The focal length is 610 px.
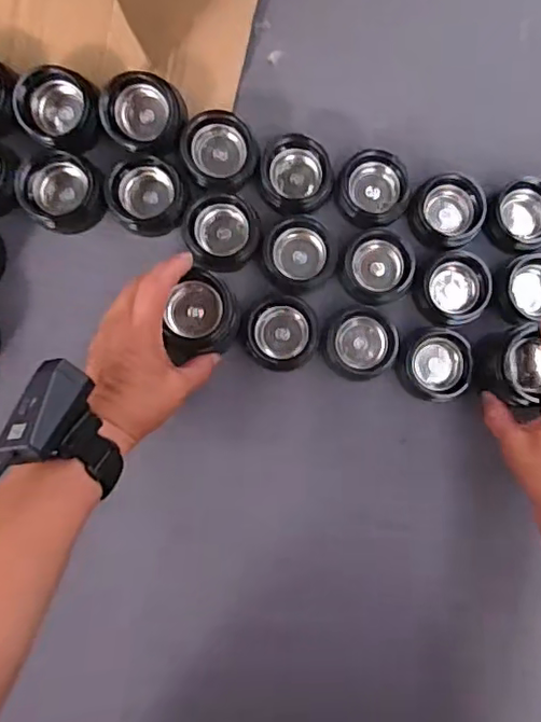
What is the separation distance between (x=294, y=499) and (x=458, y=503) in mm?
153

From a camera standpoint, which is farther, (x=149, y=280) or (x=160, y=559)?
(x=160, y=559)

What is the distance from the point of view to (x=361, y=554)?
22.89 inches

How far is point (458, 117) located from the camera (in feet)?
1.869

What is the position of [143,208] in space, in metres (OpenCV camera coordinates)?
(-0.104, -0.134, 0.555)

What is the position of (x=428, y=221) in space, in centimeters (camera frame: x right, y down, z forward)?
(14.8, -12.8, 54.1)

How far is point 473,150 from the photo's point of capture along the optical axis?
567mm

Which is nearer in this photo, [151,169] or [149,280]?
[149,280]

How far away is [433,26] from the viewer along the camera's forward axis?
0.571m

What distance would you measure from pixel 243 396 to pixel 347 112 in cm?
27.9

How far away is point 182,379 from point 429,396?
0.713 ft

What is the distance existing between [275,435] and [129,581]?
171mm

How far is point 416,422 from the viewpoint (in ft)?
1.808

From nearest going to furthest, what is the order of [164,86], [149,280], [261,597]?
[149,280], [164,86], [261,597]

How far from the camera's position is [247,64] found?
55.6cm

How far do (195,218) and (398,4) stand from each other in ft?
0.985

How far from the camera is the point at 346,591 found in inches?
22.98

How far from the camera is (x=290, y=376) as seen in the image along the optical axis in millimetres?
551

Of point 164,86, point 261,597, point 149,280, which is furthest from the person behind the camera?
point 261,597

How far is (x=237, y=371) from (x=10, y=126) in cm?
27.9

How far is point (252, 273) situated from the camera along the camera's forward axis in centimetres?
54.7

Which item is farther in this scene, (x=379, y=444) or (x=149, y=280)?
(x=379, y=444)

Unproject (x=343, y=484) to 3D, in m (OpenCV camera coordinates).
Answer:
(0.074, 0.116, 0.575)
